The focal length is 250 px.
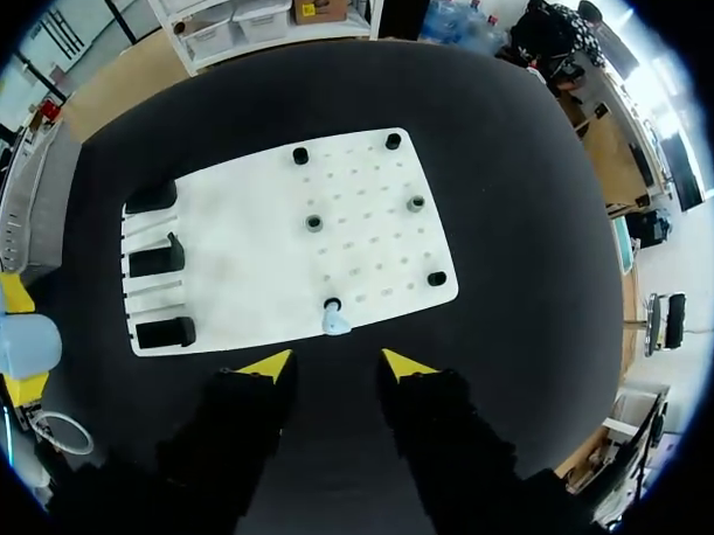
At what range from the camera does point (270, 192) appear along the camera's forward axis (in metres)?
0.182

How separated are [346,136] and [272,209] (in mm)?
91

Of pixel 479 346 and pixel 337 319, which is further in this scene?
pixel 479 346

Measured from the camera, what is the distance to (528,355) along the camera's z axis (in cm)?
19.4

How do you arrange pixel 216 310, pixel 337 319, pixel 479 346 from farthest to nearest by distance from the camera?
pixel 479 346 → pixel 216 310 → pixel 337 319

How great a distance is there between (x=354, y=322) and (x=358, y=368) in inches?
1.48

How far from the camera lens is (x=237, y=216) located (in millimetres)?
177

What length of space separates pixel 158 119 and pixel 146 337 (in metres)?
0.257

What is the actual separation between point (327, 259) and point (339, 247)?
1.3 centimetres

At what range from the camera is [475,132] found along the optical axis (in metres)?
0.219

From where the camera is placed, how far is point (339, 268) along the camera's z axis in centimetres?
18.0

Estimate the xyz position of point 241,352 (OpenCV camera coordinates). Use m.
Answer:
(-0.089, 0.066, 0.170)

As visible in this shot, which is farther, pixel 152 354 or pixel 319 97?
pixel 319 97

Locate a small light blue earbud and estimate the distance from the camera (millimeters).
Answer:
(334,322), 145 millimeters

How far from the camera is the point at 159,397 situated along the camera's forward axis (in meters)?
0.154

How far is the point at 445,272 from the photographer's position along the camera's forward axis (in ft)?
0.617

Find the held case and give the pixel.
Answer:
(21, 344)

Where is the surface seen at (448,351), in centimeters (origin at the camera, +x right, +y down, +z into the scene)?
(7.6, 6.9, 18.7)

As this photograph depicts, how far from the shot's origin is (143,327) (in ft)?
0.442
